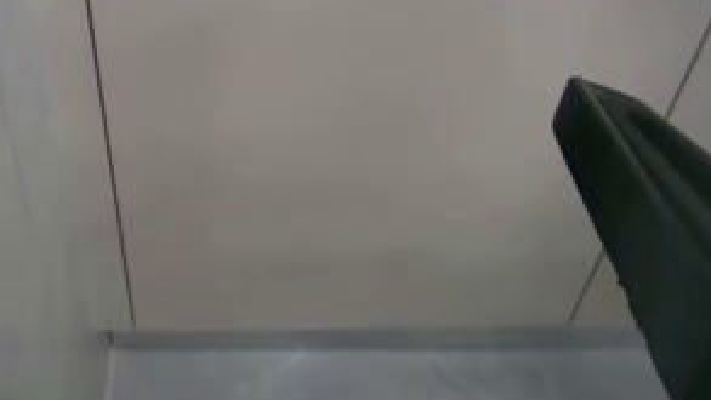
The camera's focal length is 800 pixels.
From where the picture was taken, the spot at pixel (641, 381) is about 34.2 inches away.
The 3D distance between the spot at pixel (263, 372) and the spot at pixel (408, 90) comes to 13.7 inches.
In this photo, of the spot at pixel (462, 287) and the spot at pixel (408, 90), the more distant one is the spot at pixel (462, 287).
